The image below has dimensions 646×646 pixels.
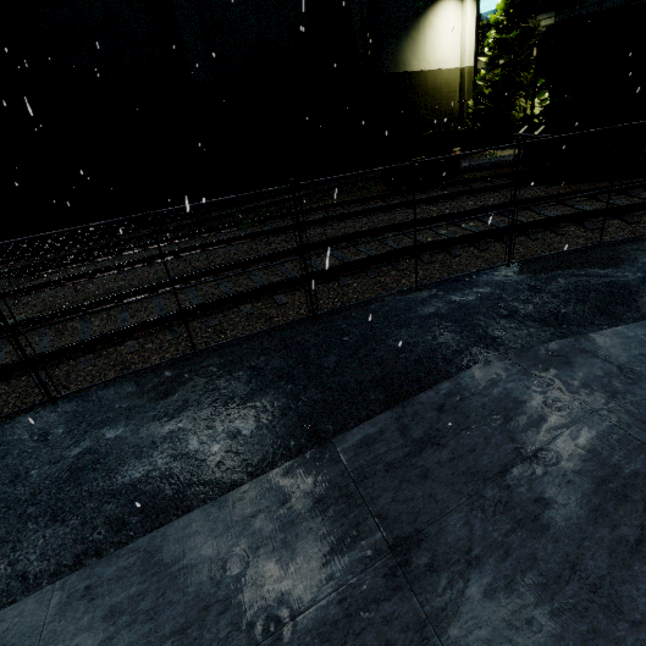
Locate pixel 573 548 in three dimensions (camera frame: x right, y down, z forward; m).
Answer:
(1.64, 1.49, 2.43)

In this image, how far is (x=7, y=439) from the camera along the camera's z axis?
4.76 metres

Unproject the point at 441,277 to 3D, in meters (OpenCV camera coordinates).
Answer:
(2.27, -0.82, 7.49)

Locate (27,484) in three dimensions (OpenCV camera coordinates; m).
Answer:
(-3.05, 1.68, 3.99)

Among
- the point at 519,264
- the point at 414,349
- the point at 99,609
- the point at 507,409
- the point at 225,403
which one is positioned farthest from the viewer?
the point at 519,264

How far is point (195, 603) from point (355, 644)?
42.7 inches

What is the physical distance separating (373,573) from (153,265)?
1012 centimetres

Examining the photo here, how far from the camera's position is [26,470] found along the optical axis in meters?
4.18

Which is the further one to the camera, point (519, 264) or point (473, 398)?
point (519, 264)

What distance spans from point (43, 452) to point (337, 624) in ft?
13.0

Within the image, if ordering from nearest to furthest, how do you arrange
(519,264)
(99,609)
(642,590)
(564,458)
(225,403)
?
1. (642,590)
2. (99,609)
3. (564,458)
4. (225,403)
5. (519,264)

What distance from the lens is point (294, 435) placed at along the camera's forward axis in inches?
165

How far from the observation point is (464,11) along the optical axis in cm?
2688

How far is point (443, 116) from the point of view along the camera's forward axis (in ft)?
93.8

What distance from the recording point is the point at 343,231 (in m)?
11.7

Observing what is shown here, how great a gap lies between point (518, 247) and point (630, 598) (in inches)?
285

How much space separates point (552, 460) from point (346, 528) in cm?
177

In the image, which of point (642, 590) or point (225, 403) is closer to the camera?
point (642, 590)

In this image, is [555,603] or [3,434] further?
[3,434]

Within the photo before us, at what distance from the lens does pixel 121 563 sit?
9.25 ft

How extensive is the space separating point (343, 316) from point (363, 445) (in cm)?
322

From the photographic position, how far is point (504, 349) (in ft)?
17.0

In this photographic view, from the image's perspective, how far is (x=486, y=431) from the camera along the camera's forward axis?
137 inches
